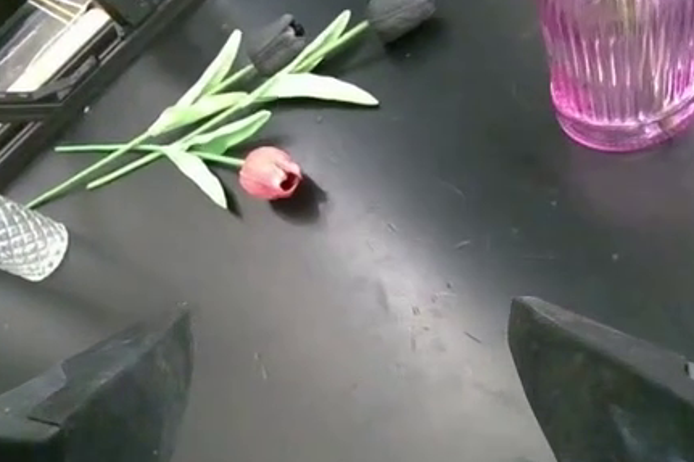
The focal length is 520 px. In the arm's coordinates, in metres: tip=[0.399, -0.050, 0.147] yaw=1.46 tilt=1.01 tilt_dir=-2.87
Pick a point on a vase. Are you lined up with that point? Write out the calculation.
Vase: pixel (627, 37)
Going straight down, the gripper lands at: (519, 433)
Gap right in the image ≈ 0.079 m
Gap up in the image ≈ 0.128 m
Image right, in the arm's axes = (cos(yaw), sin(yaw)) = (cos(1.46), sin(1.46)) = (0.111, 0.994)
Image up, in the arm's axes = (-sin(yaw), cos(yaw)) = (-0.994, 0.111)
Move = gap right * image right + gap up * image up = 0.079 * (0.111, 0.994) + 0.128 * (-0.994, 0.111) = (-0.118, 0.093) m
Target = tip + move = (0.399, -0.050) + (-0.118, 0.093) = (0.281, 0.043) m
Distance to move = sqrt((-0.118)^2 + 0.093^2) = 0.150 m
Lined up (within 0.02 m)? 0.150 >= 0.02, so no
